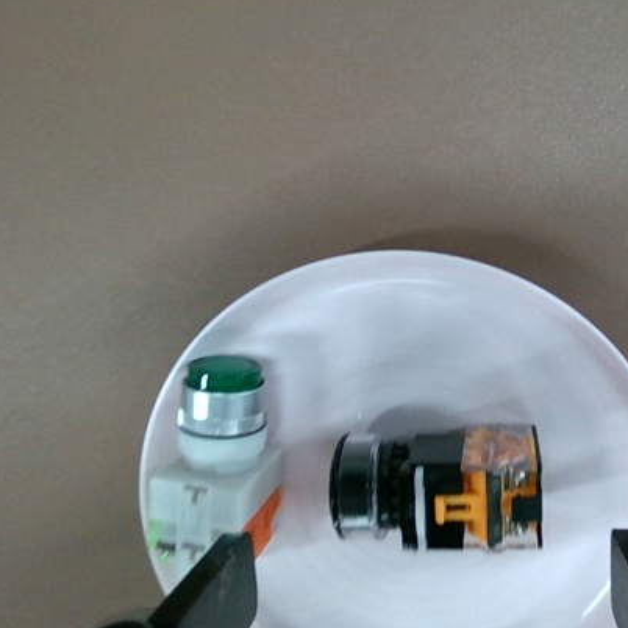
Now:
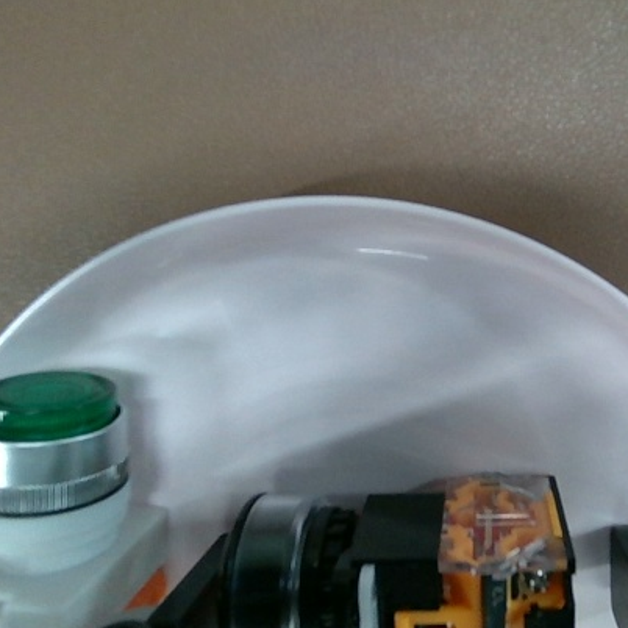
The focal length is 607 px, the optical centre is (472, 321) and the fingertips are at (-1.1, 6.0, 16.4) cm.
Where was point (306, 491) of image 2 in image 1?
[377, 431]
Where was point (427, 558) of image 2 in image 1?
[454, 462]
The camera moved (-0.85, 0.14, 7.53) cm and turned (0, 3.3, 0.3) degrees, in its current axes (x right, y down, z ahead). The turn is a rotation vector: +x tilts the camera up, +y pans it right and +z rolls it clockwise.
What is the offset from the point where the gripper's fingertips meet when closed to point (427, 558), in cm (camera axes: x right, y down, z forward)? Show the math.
In image 1: (454, 462)
Lens distortion: small
Corrected for the turn = (454, 462) rotated by (0, -3.3, -0.3) degrees = (420, 463)
Parallax in y = 463 - 558 = -95 px
Pixels from centre = 463 - 321 = 142 px
Depth = (focal length · move down - pixels from centre · move ahead) / parallax = (607 · 0.14 - 142 · 7.53) / (-95) = (84.98 - 1069.26) / (-95) = -984.28 / (-95) = 10.4 cm
Right of the camera = (x - centre x) · depth / focal length = (427 - 472) · 10.4 / 607 = -0.8 cm
Down from the camera = (y - centre y) · depth / focal length = (558 - 321) · 10.4 / 607 = 4.1 cm
Offset = (right, down, depth) - fingertips = (-0.8, 4.1, 10.4) - (-1.1, 6.0, 16.4) = (0.3, -1.9, -6.0) cm
Between the fingers? no
